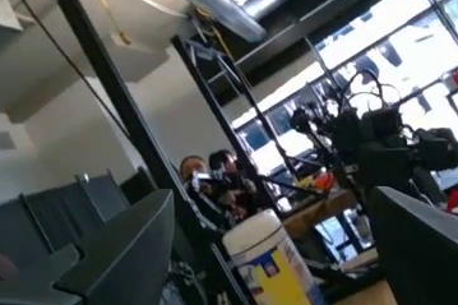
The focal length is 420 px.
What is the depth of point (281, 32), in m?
4.780
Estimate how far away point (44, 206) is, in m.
3.122
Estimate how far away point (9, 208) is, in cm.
290.3
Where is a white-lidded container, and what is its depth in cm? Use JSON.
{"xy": [271, 264], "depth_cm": 68.6}
